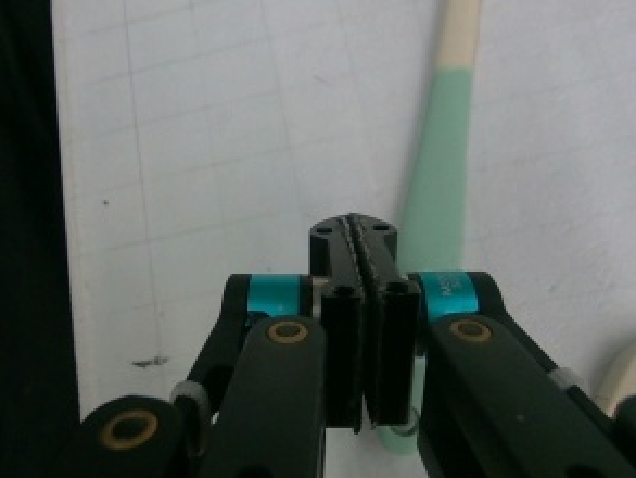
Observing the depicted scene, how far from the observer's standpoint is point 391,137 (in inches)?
5.57

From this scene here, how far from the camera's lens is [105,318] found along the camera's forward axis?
0.138 m

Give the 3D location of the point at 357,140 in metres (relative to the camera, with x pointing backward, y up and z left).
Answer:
(-0.142, 0.030, -0.012)

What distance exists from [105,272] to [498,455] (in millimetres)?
123

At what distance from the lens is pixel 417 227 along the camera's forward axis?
13.0cm

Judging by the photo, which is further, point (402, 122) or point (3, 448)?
point (3, 448)

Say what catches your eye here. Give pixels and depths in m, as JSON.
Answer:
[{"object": "spatula handle", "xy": [437, 151], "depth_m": 0.135}]

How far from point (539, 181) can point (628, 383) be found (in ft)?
0.183

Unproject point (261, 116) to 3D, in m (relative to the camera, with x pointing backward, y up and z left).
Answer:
(-0.147, 0.038, 0.018)

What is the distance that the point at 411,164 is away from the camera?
0.457 feet

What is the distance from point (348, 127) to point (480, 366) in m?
0.095

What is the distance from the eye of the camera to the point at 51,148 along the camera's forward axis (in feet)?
0.967

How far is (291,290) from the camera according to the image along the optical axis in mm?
84

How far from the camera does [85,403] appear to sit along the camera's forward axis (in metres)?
0.133

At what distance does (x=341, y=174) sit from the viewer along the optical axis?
0.140 metres

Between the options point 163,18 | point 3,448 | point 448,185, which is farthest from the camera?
point 3,448

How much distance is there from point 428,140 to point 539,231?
0.040m

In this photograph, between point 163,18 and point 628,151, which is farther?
point 163,18
